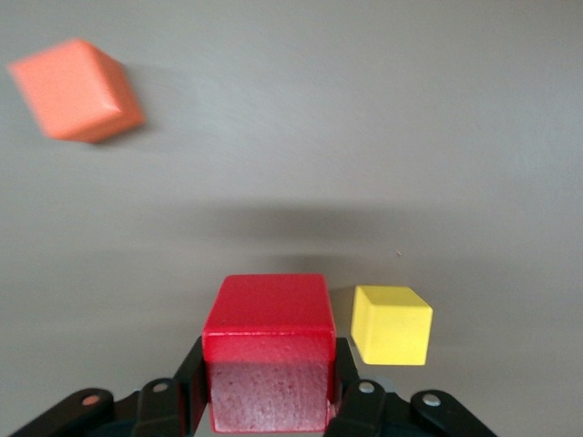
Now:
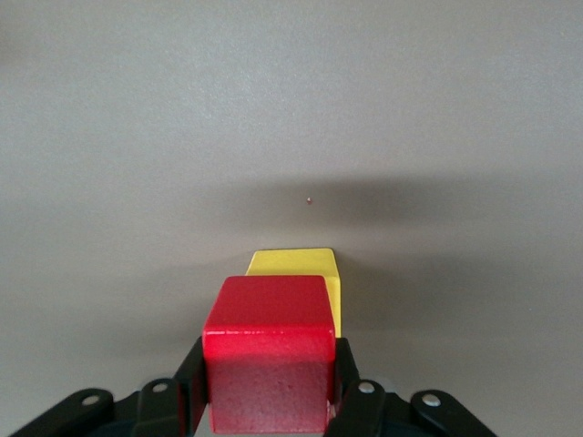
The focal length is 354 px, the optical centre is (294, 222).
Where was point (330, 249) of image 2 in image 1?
[410, 286]
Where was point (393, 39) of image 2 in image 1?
[469, 154]
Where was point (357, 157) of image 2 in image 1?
[436, 226]
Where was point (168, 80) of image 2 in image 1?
[318, 161]
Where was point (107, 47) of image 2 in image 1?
[279, 134]
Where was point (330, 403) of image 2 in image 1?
moved
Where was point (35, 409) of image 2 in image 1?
hidden
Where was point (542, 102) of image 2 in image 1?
[552, 202]
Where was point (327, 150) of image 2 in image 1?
[417, 219]
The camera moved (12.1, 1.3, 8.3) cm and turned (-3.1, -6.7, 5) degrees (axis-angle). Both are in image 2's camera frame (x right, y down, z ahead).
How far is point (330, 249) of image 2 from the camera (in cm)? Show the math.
Same point in image 1: (410, 286)
Lens distortion: small
Without the rotation = (410, 286) rotated by (3.1, 6.7, -5) degrees = (461, 256)
Disparity in x = 461 - 330 = 131 px
Pixels from centre = 461 - 294 = 167 px
Depth = (focal length · move right - pixels from centre · move ahead) / disparity = (354 · 12.1 - 167 · 8.3) / 131 = (4283.4 - 1386.1) / 131 = 2897.3 / 131 = 22.1 cm
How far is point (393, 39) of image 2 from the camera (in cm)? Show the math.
Same point in image 1: (469, 154)
Lens distortion: small
Without the rotation = (469, 154) rotated by (3.1, 6.7, -5) degrees = (519, 110)
Disparity in x = 519 - 393 = 126 px
Pixels from centre = 519 - 294 = 225 px
Depth = (focal length · move right - pixels from centre · move ahead) / disparity = (354 · 12.1 - 225 · 8.3) / 126 = (4283.4 - 1867.5) / 126 = 2415.9 / 126 = 19.2 cm
